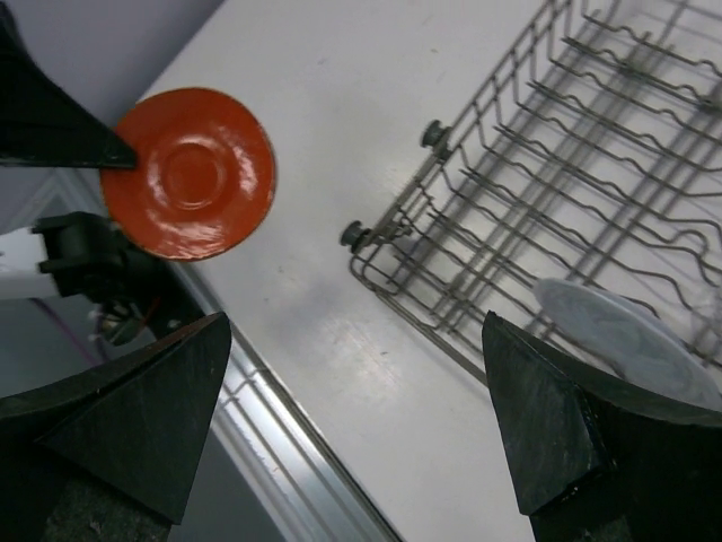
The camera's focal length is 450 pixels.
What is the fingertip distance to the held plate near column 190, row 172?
21.8 cm
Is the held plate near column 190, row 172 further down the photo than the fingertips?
no
